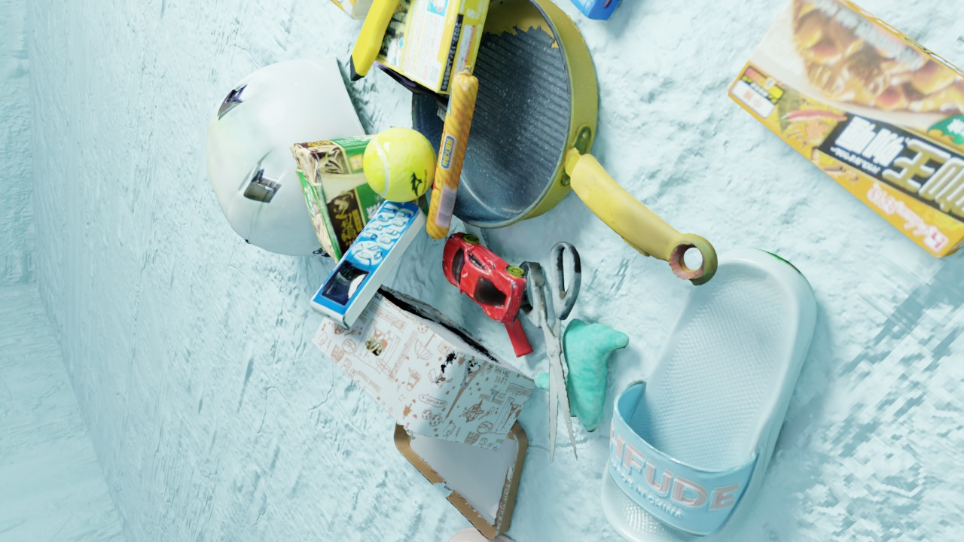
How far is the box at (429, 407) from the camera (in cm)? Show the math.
Edges: (322, 320), (510, 524)
Physical size ≈ 26.8 cm
Apparent size = sqrt((510 - 322)^2 + (524 - 320)^2) = 277 px
Focal length ≈ 690 px
Depth = focal length * physical size / apparent size = 690 * 26.8 / 277 = 66.8 cm
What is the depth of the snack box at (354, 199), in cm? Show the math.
Edges: (296, 170), (434, 170)
Physical size ≈ 13.5 cm
Apparent size = 434 - 296 = 138 px
Depth = focal length * physical size / apparent size = 690 * 13.5 / 138 = 67.5 cm
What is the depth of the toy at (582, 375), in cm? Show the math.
Edges: (620, 331), (586, 431)
Physical size ≈ 8.6 cm
Apparent size = sqrt((620 - 586)^2 + (431 - 331)^2) = 106 px
Depth = focal length * physical size / apparent size = 690 * 8.6 / 106 = 56.0 cm
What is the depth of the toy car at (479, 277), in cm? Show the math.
Edges: (444, 246), (520, 307)
Physical size ≈ 8.7 cm
Apparent size = sqrt((520 - 444)^2 + (307 - 246)^2) = 97 px
Depth = focal length * physical size / apparent size = 690 * 8.7 / 97 = 61.9 cm
